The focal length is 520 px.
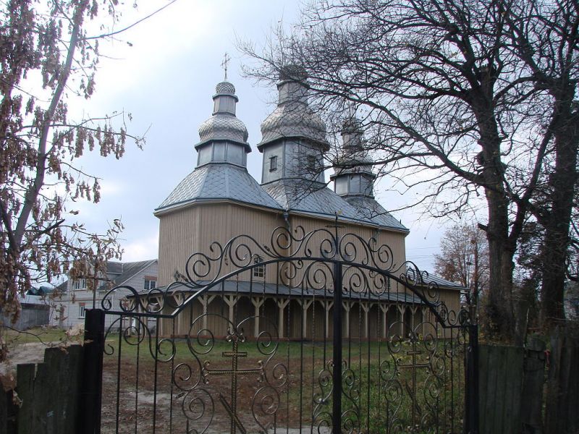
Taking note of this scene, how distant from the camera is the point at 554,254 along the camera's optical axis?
7922mm

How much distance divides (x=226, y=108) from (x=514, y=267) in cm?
2013

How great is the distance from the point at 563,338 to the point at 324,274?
2.80m

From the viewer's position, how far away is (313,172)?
977cm

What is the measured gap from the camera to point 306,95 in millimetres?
9438

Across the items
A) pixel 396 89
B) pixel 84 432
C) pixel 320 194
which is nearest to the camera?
pixel 84 432

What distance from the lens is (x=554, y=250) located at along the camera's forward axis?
7.60 meters

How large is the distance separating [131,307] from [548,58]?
6.87 m

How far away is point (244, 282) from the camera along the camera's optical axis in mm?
20047

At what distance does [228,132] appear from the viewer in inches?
997

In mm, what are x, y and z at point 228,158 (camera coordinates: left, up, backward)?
(2942, 2837, -24859)

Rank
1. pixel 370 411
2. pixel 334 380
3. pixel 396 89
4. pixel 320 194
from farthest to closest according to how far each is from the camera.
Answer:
1. pixel 320 194
2. pixel 396 89
3. pixel 370 411
4. pixel 334 380

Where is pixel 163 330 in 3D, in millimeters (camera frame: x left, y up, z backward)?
(4701, -4243, -19234)

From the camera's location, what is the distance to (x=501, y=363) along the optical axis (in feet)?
18.3

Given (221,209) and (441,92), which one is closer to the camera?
(441,92)

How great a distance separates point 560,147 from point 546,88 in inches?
34.9

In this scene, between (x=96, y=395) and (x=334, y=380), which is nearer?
(x=96, y=395)

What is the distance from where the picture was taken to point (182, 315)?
57.8 ft

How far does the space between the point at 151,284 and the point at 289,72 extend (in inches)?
1347

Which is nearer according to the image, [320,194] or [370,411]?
[370,411]

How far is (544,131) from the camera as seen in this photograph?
7.48 m

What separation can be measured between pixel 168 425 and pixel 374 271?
11.8 feet

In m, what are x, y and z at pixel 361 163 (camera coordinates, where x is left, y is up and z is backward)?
(-1.30, 0.96, -9.33)
